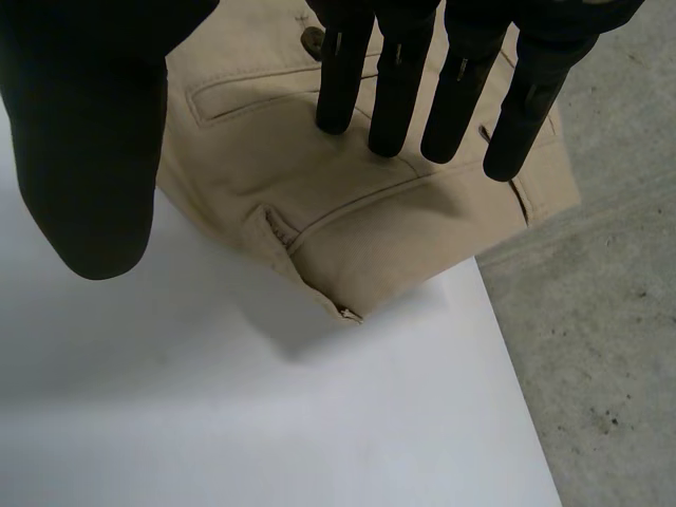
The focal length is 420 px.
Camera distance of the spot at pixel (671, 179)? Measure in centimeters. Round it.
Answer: ~45 centimeters.
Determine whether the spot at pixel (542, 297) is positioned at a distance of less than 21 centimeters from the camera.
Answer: No.
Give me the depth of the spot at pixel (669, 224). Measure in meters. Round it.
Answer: ~0.44 meters.
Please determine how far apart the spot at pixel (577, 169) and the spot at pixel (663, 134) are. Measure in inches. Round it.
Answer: ~4 inches.
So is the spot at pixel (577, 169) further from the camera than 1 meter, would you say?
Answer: No.
